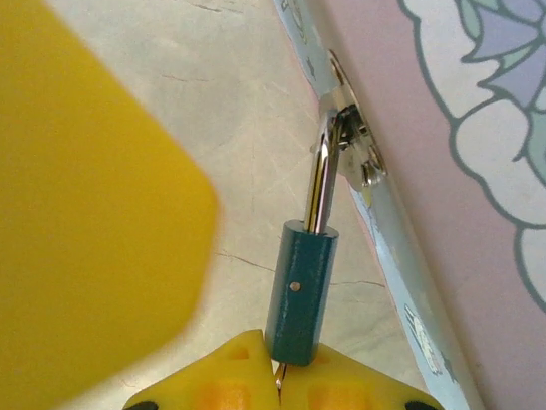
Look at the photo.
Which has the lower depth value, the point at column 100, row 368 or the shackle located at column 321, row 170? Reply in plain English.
From the camera's viewpoint, the closer of the point at column 100, row 368 and the shackle located at column 321, row 170 is the shackle located at column 321, row 170.
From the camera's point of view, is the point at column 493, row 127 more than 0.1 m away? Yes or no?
No
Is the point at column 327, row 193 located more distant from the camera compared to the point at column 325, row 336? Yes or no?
No
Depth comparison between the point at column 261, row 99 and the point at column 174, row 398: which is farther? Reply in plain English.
Comparing the point at column 261, row 99 with the point at column 174, row 398, the object at greater depth is the point at column 261, row 99.
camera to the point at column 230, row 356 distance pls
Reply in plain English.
From where the picture was taken, the point at column 230, row 356 is about 0.080 m away.
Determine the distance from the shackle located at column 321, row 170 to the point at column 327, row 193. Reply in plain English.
Measured in 3D, the distance from the shackle located at column 321, row 170 to the point at column 327, row 193 is 0.004 m.
